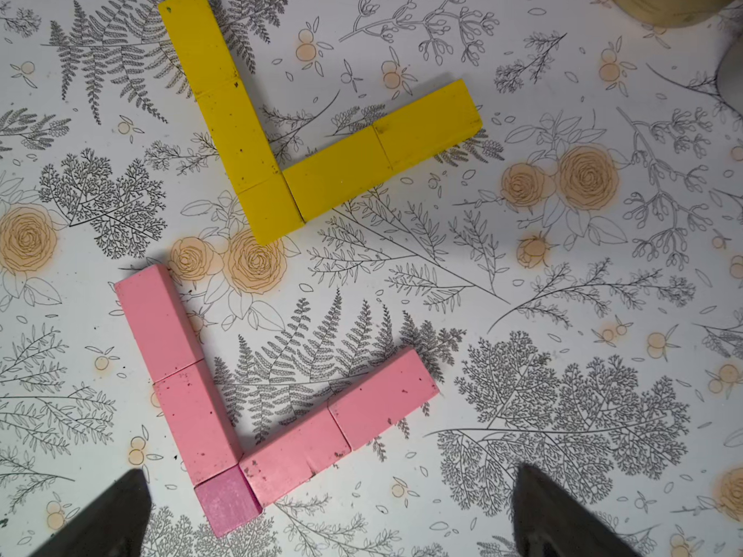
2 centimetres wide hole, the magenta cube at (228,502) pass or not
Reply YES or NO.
NO
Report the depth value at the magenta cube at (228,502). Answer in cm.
roughly 21.6 centimetres
